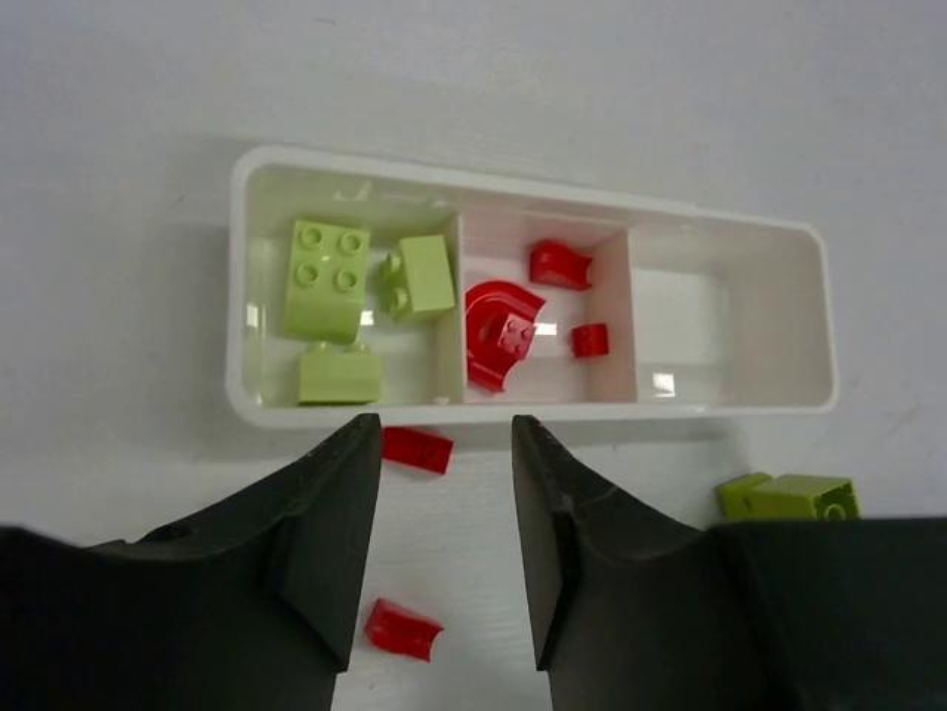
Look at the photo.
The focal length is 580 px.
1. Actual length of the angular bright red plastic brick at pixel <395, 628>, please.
3.1 cm
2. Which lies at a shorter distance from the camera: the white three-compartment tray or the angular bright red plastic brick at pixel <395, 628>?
the angular bright red plastic brick
